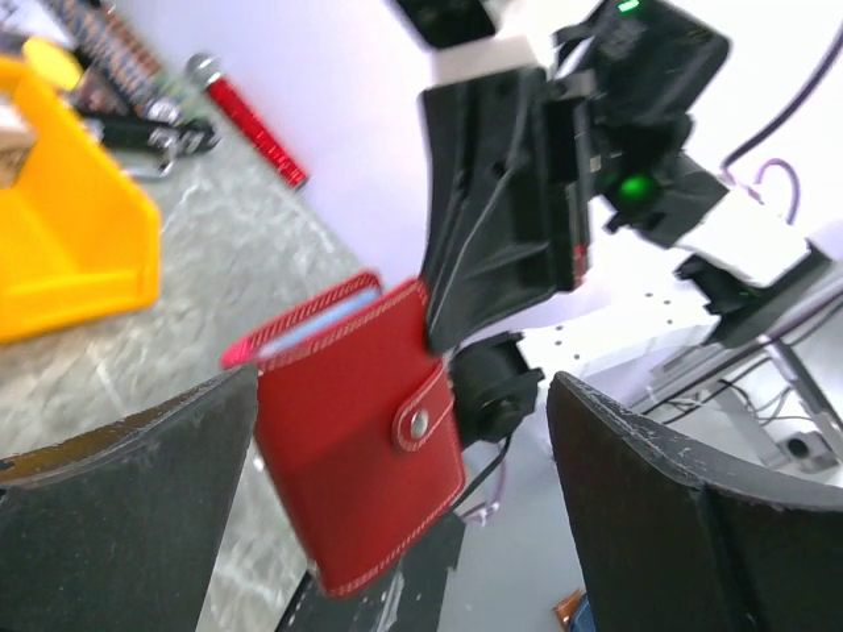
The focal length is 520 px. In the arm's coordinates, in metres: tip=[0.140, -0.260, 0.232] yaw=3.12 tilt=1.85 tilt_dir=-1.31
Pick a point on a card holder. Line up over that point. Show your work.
Card holder: pixel (356, 431)
Where the gripper would land: (294, 469)
Offset right in the picture ≈ 0.012 m
Offset up in the picture ≈ 0.016 m
Picture right, in the arm's axes = (cos(yaw), sin(yaw)) = (cos(3.12), sin(3.12)) = (-1.000, 0.022)
Picture up, in the arm's axes = (-sin(yaw), cos(yaw)) = (-0.022, -1.000)
Move = offset right × picture right + offset up × picture up = 0.012 × (-1.000, 0.022) + 0.016 × (-0.022, -1.000) = (-0.012, -0.016) m
Goal = tip + move = (0.140, -0.260) + (-0.012, -0.016) = (0.128, -0.276) m
Distance to move = √((-0.012)² + (-0.016)²) = 0.02000 m
Already lined up (within 0.02 m)? 0.02000 ≥ 0.02, so no
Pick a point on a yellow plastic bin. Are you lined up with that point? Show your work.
Yellow plastic bin: pixel (81, 249)
Where the gripper would land: (294, 469)
Offset right in the picture ≈ -0.144 m
Offset up in the picture ≈ 0.222 m
Picture right, in the arm's axes = (cos(yaw), sin(yaw)) = (cos(3.12), sin(3.12)) = (-1.000, 0.022)
Picture up, in the arm's axes = (-sin(yaw), cos(yaw)) = (-0.022, -1.000)
Move = offset right × picture right + offset up × picture up = -0.144 × (-1.000, 0.022) + 0.222 × (-0.022, -1.000) = (0.139, -0.225) m
Goal = tip + move = (0.140, -0.260) + (0.139, -0.225) = (0.279, -0.485) m
Distance to move = √(0.139² + (-0.225)²) = 0.264 m
Lined up (within 0.02 m)? 0.264 ≥ 0.02, so no
